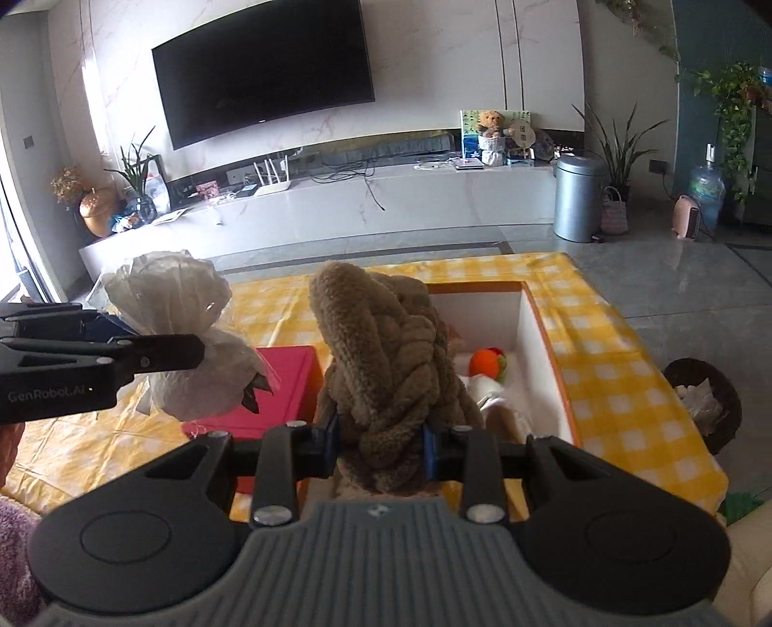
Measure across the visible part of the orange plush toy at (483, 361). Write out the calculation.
Real size ~ 4.5 cm
Edge pixels: (470, 359), (506, 366)
Size in pixels = sqrt((506 - 470)**2 + (366 - 359)**2) = 37 px
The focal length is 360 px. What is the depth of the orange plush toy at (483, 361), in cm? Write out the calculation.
Distance from the camera = focal length * real size / size in pixels = 360 * 4.5 / 37 = 43.8 cm
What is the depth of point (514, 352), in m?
0.455
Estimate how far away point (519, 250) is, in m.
1.541
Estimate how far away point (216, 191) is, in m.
1.958
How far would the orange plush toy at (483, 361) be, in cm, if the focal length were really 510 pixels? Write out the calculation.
Distance from the camera = focal length * real size / size in pixels = 510 * 4.5 / 37 = 62.0 cm
